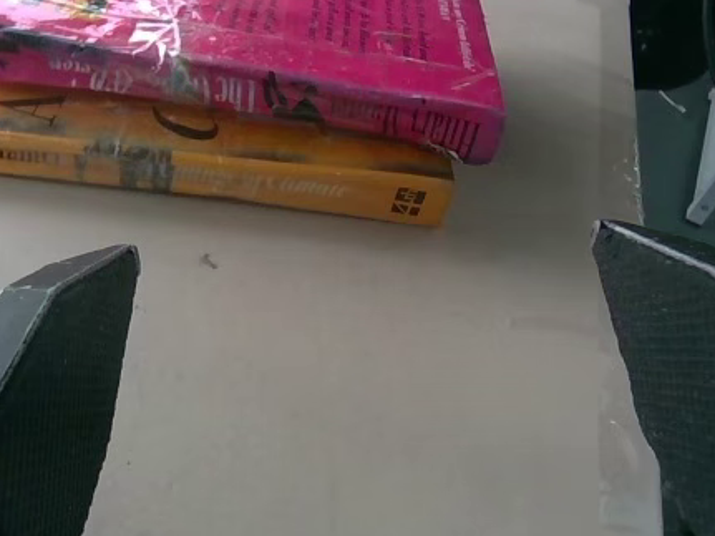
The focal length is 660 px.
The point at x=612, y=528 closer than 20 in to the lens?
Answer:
yes
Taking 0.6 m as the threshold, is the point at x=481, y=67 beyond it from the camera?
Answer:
no
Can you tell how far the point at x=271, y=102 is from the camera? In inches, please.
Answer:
10.4
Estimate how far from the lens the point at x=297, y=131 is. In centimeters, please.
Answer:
28.2
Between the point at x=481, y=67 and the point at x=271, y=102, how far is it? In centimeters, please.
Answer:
9.6
